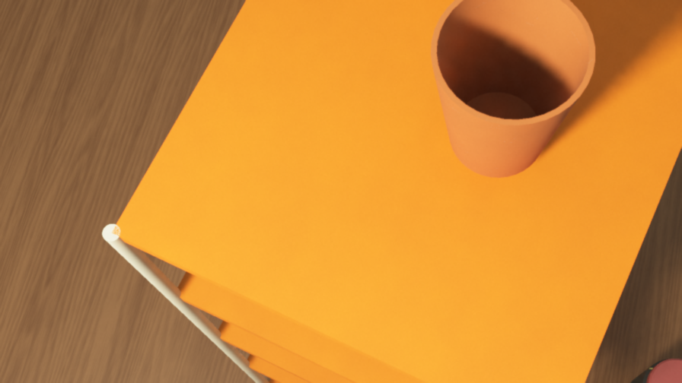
the cup near (508,77) ↔ the spot at pixel (498,136) distance:
92 millimetres
farthest of the spot at pixel (309,118) and the spot at pixel (677,377):
The spot at pixel (677,377)
the spot at pixel (227,4) → the spot at pixel (309,118) length:
819 millimetres
the cup near (508,77) depth estimate:
580 millimetres
direct distance the spot at pixel (58,135)–the spot at pixel (549,319):
939 millimetres
